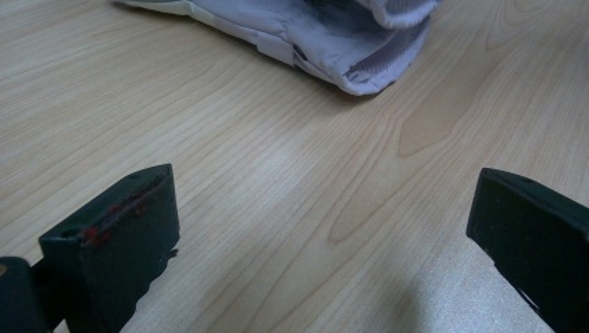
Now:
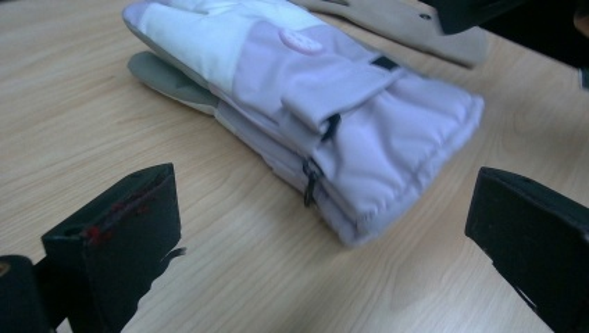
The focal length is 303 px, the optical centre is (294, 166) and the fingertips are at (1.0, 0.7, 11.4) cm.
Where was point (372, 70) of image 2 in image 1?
out of view
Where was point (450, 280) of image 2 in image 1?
[463, 127]
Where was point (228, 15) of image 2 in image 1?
out of view
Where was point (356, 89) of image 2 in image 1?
out of view
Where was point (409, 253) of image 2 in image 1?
[413, 110]
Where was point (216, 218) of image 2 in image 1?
[200, 98]
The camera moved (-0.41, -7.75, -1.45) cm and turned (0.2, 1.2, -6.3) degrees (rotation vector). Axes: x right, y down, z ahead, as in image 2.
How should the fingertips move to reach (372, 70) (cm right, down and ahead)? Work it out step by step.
Same point in image 1: out of view, so can't triangulate
Depth: about 17.6 cm
Right of the camera = (x - centre x) * depth / focal length = (372 - 294) * 17.6 / 303 = 4.5 cm
Down from the camera = (y - centre y) * depth / focal length = (70 - 166) * 17.6 / 303 = -5.6 cm
Offset = (right, down, depth) - fingertips = (4.5, -5.6, 17.6) - (1.0, 0.7, 11.4) = (3.5, -6.3, 6.2) cm
Would the fingertips close on that exact spot? no
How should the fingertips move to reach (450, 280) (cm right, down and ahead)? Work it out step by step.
Same point in image 1: (463, 127)
Lens distortion: small
Corrected for the turn = (463, 127) rotated by (-0.2, -1.2, 6.3) degrees = (458, 147)
Shift in y = 147 - 280 = -133 px
Pixels from centre = 147 - 166 = -19 px
Depth = (focal length * move down - pixels from centre * move ahead) / shift = (303 * (-7.75) - (-19) * (-1.45)) / (-133) = (-2348.25 - 27.55) / (-133) = -2375.8 / (-133) = 17.9 cm
Right of the camera = (x - centre x) * depth / focal length = (450 - 294) * 17.9 / 303 = 9.2 cm
Down from the camera = (y - centre y) * depth / focal length = (280 - 166) * 17.9 / 303 = 6.7 cm
Offset = (right, down, depth) - fingertips = (9.2, 6.7, 17.9) - (1.0, 0.7, 11.4) = (8.2, 6.0, 6.5) cm
Would the fingertips close on that exact spot? no
